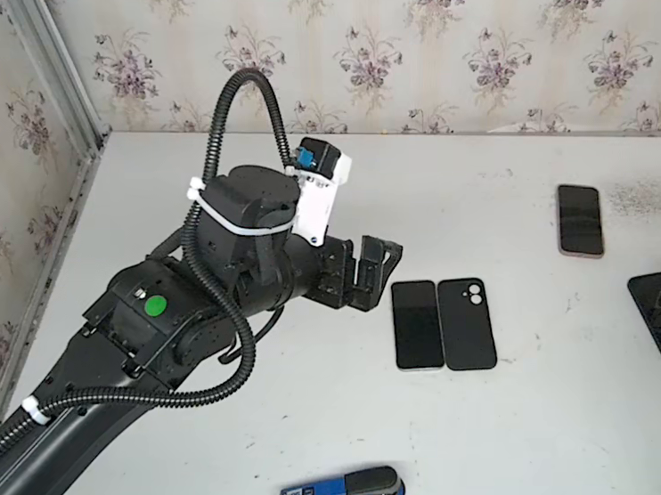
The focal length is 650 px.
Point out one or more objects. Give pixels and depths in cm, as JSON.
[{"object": "black phone case", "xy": [469, 328], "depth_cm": 97.9}, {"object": "blue black stapler", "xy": [363, 489], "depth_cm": 77.9}, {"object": "dark phone at right", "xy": [576, 206], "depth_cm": 114.0}]
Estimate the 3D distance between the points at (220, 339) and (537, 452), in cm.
55.6
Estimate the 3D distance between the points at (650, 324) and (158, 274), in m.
0.773
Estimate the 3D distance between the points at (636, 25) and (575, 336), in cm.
55.8
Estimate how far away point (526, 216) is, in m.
1.110
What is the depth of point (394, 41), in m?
1.162
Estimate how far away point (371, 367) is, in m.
0.934
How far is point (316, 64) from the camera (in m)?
1.188
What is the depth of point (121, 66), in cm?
118.5
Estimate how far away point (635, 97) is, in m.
1.250
